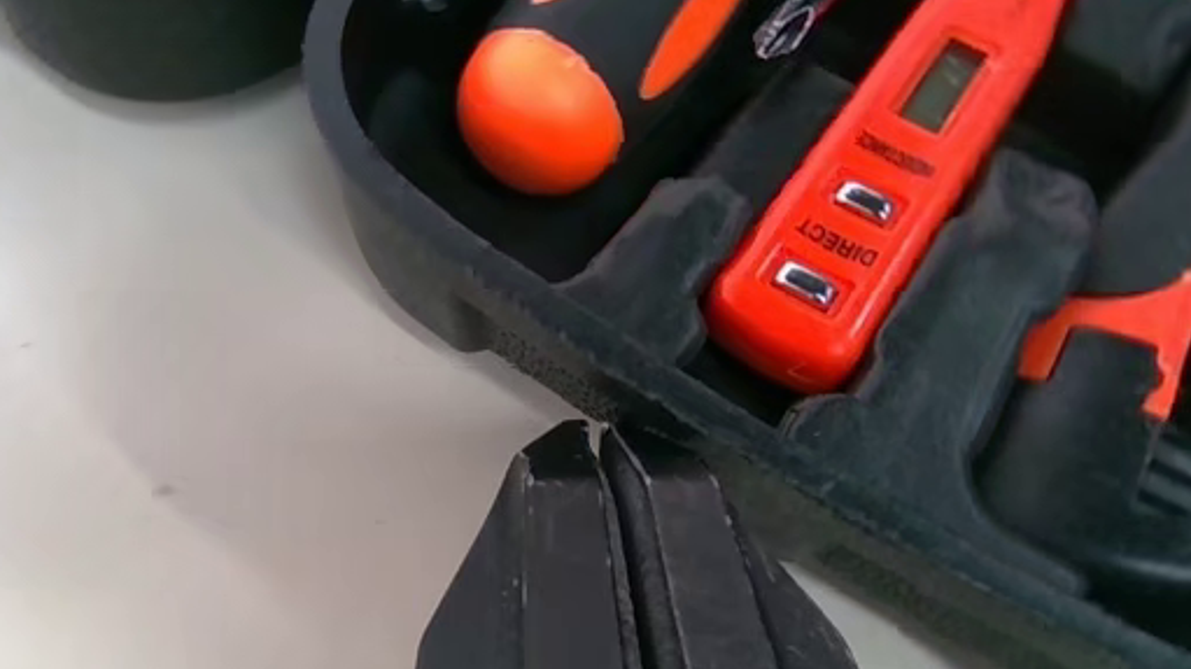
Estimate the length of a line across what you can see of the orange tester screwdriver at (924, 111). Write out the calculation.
Physical span ≈ 1.7 cm
Opposite edges: (866, 75), (987, 150)
Span in pixels = sqrt((987 - 866)^2 + (150 - 75)^2) = 142 px
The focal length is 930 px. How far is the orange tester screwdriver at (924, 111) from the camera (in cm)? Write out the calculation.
Distance from the camera = focal length * physical span / span in pixels = 930 * 1.7 / 142 = 11.1 cm
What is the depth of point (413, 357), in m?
0.115
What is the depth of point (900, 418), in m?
0.092
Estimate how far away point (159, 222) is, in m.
0.119
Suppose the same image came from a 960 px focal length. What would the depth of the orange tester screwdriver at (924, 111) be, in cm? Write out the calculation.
Distance from the camera = focal length * physical span / span in pixels = 960 * 1.7 / 142 = 11.5 cm
